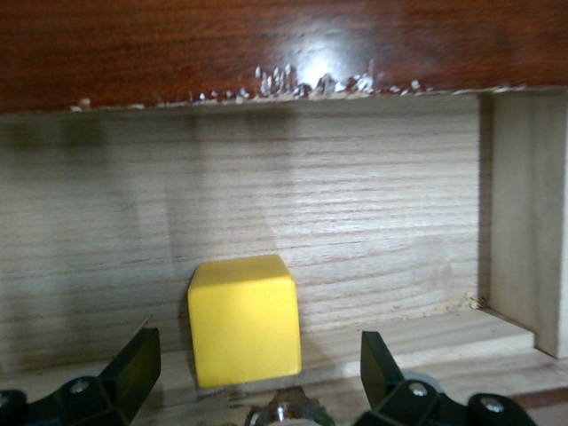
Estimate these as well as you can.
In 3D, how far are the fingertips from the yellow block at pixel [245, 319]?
The yellow block at pixel [245, 319] is 1.5 cm away.
